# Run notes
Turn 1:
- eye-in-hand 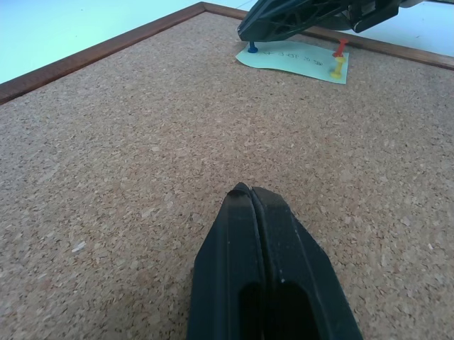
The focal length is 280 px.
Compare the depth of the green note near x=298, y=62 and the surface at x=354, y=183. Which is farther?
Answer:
green note near x=298, y=62
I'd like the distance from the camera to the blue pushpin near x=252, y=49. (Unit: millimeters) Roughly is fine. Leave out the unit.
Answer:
204
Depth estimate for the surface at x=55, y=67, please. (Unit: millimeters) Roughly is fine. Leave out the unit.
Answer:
183
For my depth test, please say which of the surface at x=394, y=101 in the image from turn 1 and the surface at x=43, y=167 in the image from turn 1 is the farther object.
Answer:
surface at x=394, y=101 in the image from turn 1
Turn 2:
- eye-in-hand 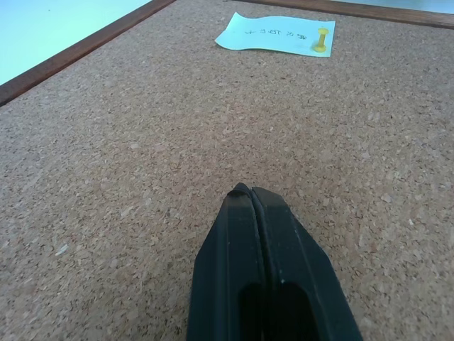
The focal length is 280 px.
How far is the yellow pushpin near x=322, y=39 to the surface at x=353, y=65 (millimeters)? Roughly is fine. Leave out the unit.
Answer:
29
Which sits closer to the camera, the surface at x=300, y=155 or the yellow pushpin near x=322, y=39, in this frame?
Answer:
surface at x=300, y=155
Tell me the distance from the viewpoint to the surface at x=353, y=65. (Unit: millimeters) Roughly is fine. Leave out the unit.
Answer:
162
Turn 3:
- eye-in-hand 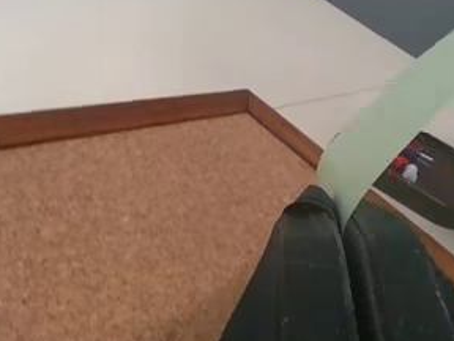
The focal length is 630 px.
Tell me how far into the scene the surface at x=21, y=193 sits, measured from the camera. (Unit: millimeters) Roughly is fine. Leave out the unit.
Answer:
213
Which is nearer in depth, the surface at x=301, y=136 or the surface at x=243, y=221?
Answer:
surface at x=243, y=221
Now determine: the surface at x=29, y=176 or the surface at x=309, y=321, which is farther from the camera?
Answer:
surface at x=29, y=176
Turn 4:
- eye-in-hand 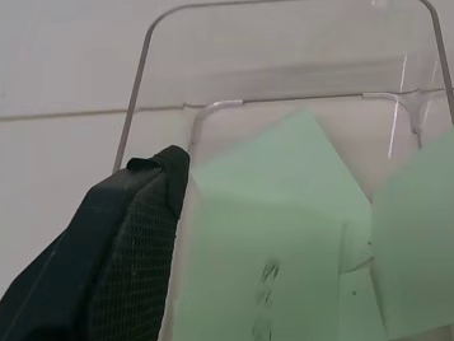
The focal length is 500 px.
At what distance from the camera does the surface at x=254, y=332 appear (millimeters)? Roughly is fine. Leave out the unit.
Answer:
168
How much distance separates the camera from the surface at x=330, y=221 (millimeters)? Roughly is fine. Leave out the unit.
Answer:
183
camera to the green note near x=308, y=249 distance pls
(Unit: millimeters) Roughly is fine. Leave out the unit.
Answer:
179
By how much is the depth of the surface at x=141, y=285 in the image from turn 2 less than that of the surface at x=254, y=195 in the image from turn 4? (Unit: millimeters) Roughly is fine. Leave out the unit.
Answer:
107
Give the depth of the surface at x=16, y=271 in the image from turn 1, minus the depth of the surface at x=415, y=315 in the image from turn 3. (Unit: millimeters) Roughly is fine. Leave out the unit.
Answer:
25
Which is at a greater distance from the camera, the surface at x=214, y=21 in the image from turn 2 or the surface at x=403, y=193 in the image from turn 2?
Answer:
surface at x=214, y=21 in the image from turn 2
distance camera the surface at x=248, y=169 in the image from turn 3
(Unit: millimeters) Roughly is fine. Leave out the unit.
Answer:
281
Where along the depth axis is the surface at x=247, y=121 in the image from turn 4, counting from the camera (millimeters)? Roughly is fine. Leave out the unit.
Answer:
224
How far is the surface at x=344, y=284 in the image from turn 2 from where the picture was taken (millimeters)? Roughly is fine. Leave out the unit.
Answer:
85
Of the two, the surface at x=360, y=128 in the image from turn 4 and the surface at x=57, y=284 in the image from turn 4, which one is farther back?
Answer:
surface at x=360, y=128 in the image from turn 4
